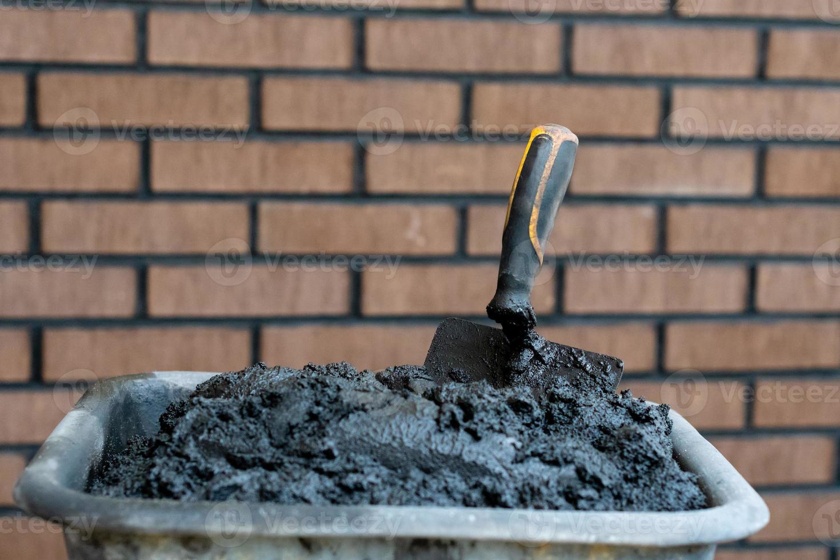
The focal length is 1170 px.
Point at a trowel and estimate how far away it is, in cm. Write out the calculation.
Position in the image: (518, 286)
Opposite edges: (505, 384), (550, 124)
Size in pixels = √((550 − 505)² + (384 − 124)²) = 264 px
Real size ≈ 17.0 cm
Distance from the camera = focal length × real size ÷ size in pixels = 1170 × 17.0 ÷ 264 = 75.3 cm
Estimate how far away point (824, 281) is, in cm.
121.5
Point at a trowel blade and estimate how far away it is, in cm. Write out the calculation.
Position in the image: (497, 352)
Opposite edges: (430, 346), (623, 370)
Size in pixels = √((623 − 430)² + (370 − 346)²) = 194 px
Real size ≈ 13.0 cm
Distance from the camera = focal length × real size ÷ size in pixels = 1170 × 13.0 ÷ 194 = 78.4 cm
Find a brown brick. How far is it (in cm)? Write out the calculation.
Position in the image: (144, 100)
Opposite edges: (38, 96), (246, 102)
Size in pixels = √((246 − 38)² + (102 − 96)²) = 208 px
Real size ≈ 19.7 cm
Distance from the camera = focal length × real size ÷ size in pixels = 1170 × 19.7 ÷ 208 = 110.8 cm
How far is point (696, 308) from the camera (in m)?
1.20
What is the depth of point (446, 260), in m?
1.17
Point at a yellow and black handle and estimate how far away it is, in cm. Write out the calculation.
Position in the image: (531, 222)
Opposite edges: (506, 331), (556, 124)
Size in pixels = √((556 − 506)² + (331 − 124)²) = 213 px
Real size ≈ 13.3 cm
Distance from the camera = focal length × real size ÷ size in pixels = 1170 × 13.3 ÷ 213 = 73.1 cm
